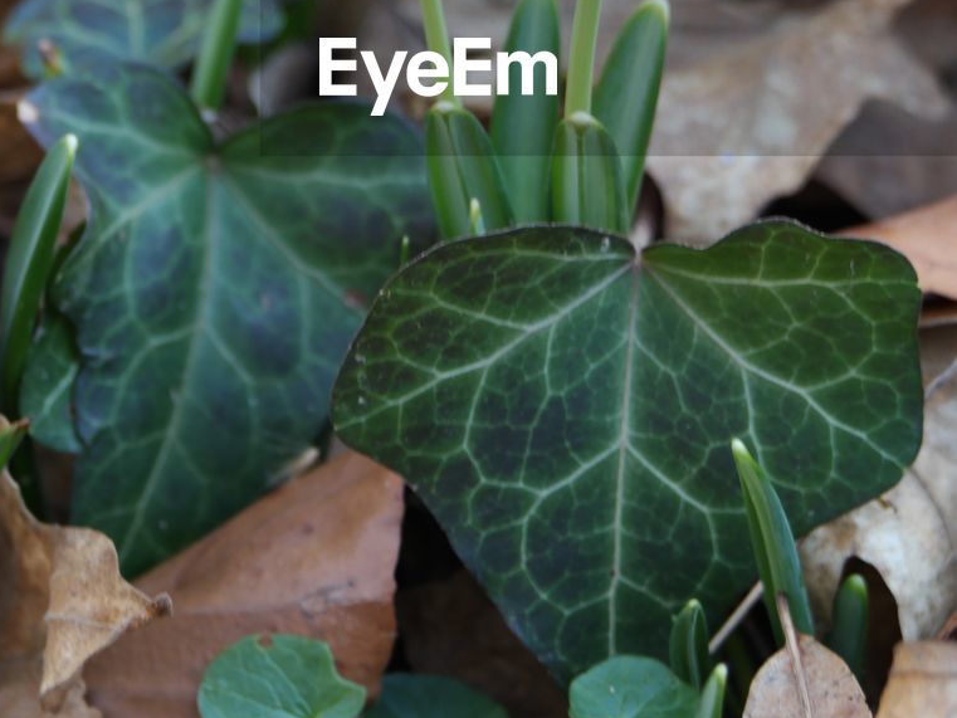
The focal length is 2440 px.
Q: open gripper how much for the heart-shaped leaf at (x=634, y=410)?
A: That'd be about 5.3 cm.
Q: Estimate how far the dry brown leaf at (x=780, y=107) lies from the heart-shaped leaf at (x=634, y=410) in the physical scene.
A: Straight line: 6.7 cm.
Q: What's the camera's distance to the heart-shaped leaf at (x=634, y=410)?
A: Somewhere near 23.0 cm.
